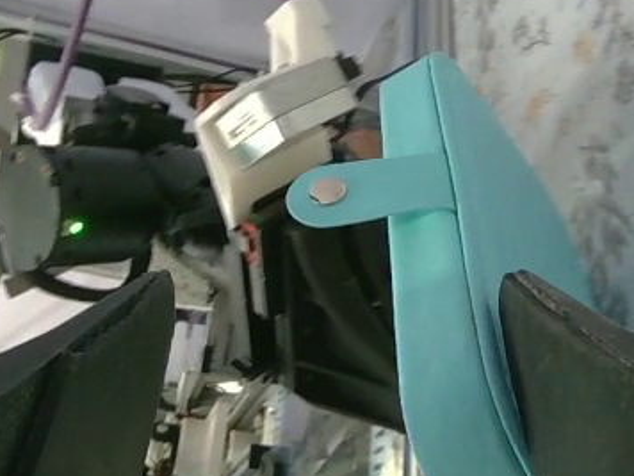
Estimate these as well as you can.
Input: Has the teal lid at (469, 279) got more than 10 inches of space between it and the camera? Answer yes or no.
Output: no
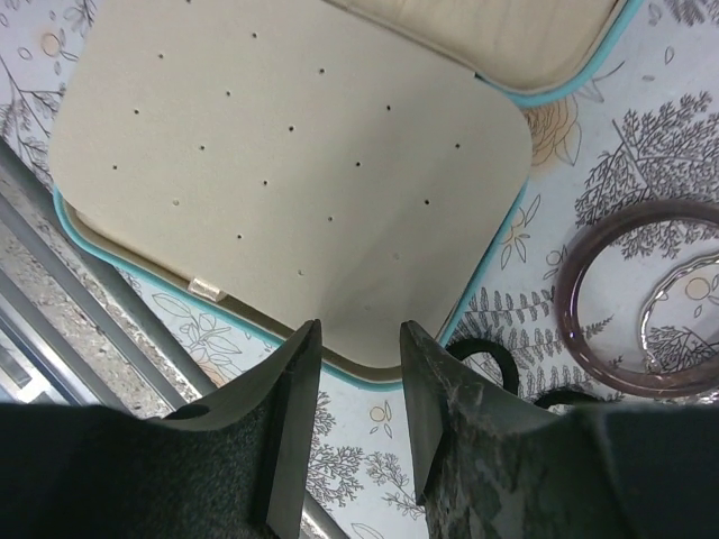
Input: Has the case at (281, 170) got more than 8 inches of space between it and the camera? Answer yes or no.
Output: no
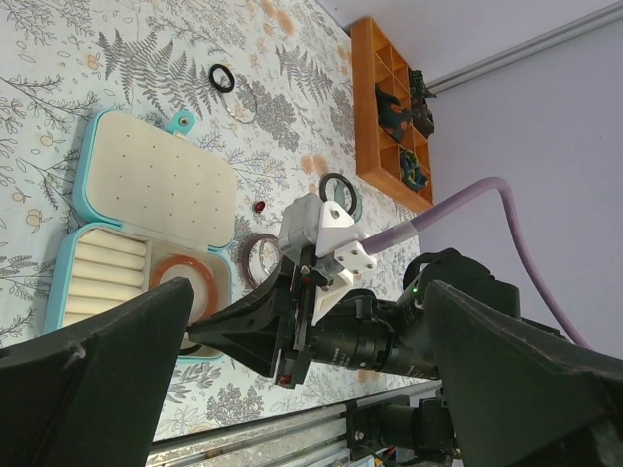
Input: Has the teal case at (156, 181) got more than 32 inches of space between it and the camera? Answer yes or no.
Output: no
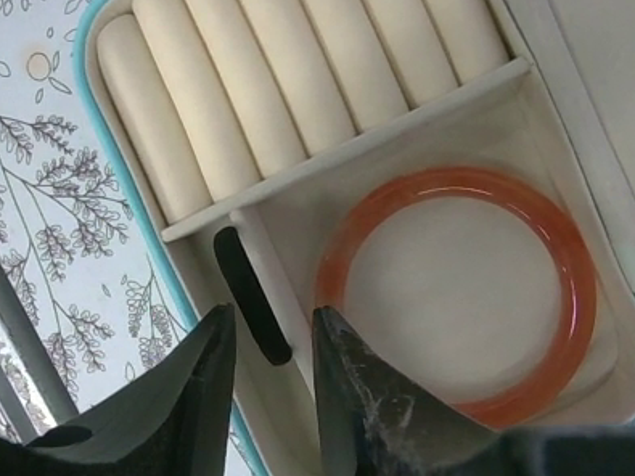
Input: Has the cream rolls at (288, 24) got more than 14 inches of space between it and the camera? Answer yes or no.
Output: no
